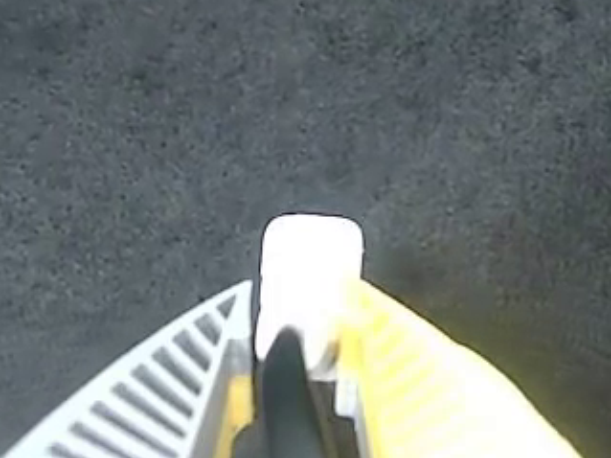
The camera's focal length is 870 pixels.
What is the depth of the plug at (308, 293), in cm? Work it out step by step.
Real size ~ 2.0 cm
Edges: (304, 343), (315, 215)
Apparent size = sqrt((315 - 304)**2 + (343 - 215)**2) = 128 px
Distance = focal length * real size / apparent size = 870 * 2.0 / 128 = 13.6 cm
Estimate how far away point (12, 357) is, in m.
0.164
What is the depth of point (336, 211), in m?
0.172
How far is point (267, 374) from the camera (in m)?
0.117
